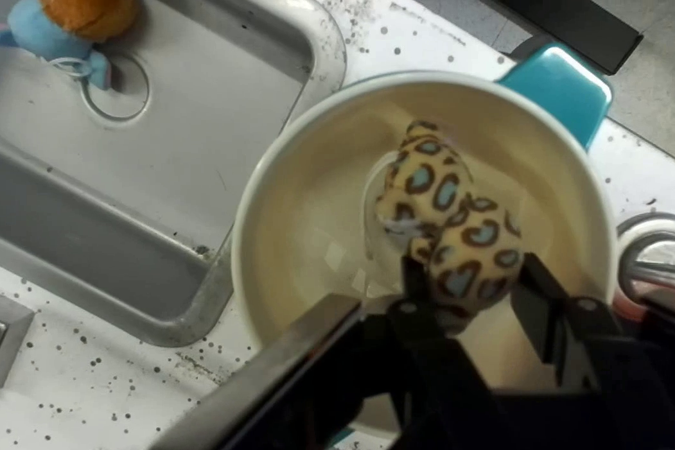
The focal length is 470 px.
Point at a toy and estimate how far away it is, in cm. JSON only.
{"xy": [54, 27], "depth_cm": 24.5}
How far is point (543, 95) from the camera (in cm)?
14.2
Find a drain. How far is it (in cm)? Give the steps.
Pixel: (117, 103)
Endpoints: (97, 114), (140, 66)
Span in the image = √((140 − 97)² + (114 − 66)²) = 64 px
Physical span ≈ 4.0 cm
Depth = focal length × physical span ÷ span in the image = 470 × 4.0 ÷ 64 = 29.4 cm
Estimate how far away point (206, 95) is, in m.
0.28
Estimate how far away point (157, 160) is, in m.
0.29
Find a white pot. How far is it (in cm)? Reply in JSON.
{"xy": [300, 260], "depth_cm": 18.3}
